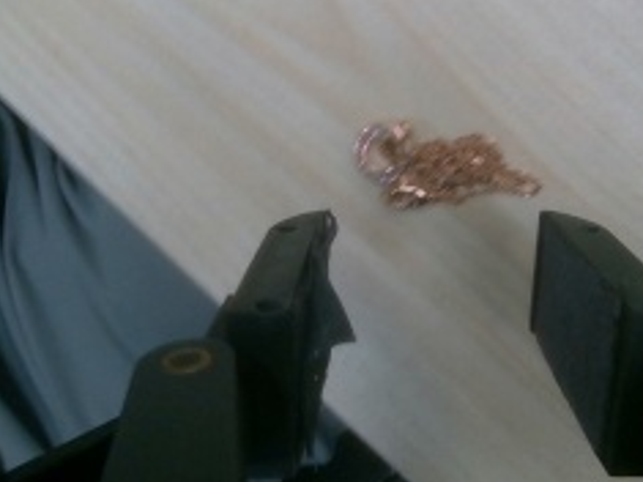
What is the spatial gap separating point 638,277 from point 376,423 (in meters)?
0.082

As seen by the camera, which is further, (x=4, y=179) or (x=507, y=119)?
(x=4, y=179)

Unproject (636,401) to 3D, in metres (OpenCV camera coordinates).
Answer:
(0.038, 0.019, 0.068)

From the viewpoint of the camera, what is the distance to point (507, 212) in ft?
0.394

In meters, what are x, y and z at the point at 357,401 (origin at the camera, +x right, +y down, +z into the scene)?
(0.009, 0.037, 0.140)

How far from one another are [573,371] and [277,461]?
0.042 m

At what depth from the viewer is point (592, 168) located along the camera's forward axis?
0.372ft

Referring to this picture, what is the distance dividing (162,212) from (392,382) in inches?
2.62

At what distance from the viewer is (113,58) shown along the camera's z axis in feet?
0.450

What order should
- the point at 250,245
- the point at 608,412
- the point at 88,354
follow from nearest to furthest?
the point at 608,412 → the point at 250,245 → the point at 88,354

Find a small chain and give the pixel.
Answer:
(444, 165)

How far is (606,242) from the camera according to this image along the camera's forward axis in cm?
8.1

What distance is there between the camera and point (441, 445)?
0.138 meters

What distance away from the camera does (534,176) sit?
116 millimetres

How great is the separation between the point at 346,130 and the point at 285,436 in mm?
71

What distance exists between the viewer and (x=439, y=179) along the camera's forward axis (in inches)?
4.79

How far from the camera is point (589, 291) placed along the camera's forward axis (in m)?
0.076

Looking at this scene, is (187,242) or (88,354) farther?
(88,354)
